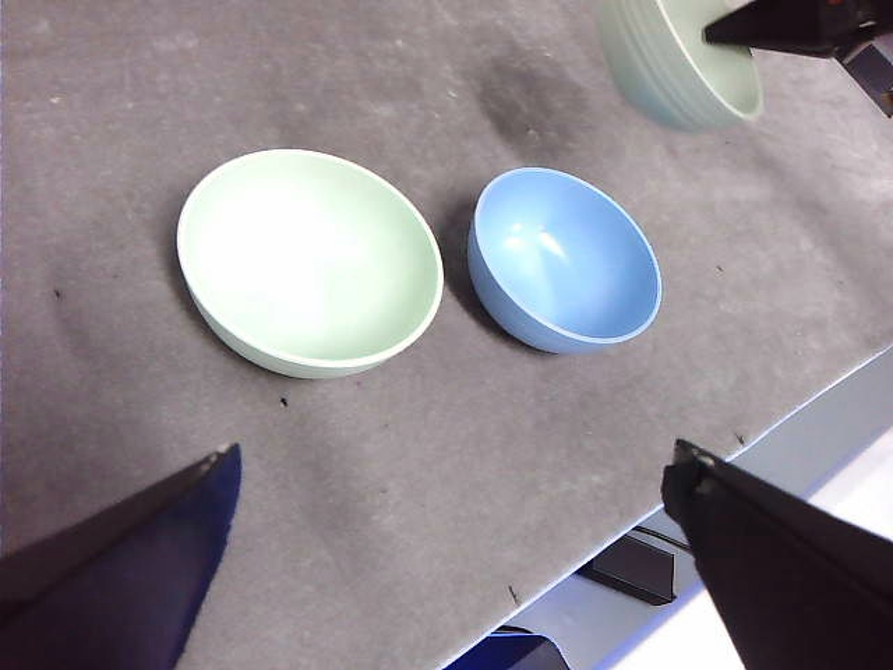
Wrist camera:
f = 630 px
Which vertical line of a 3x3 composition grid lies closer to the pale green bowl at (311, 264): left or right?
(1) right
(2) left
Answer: (2)
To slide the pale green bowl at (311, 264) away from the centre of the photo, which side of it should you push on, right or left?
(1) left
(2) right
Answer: (2)
